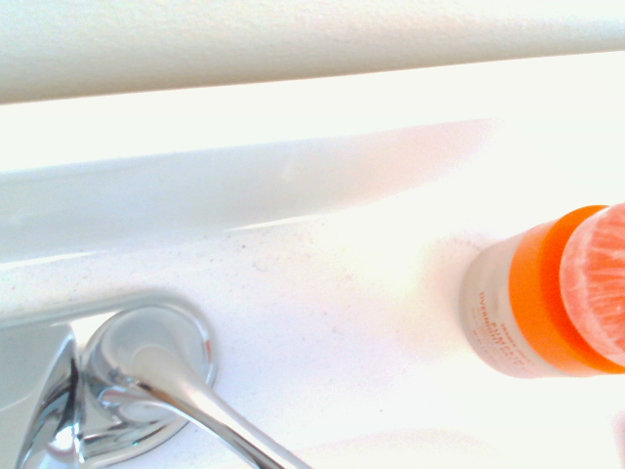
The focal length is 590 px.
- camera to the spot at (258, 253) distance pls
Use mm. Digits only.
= 224
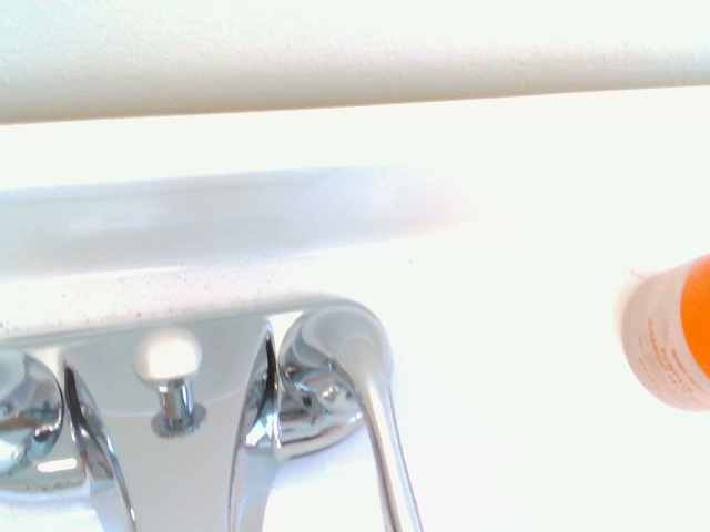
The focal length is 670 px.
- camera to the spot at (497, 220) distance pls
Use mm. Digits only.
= 269
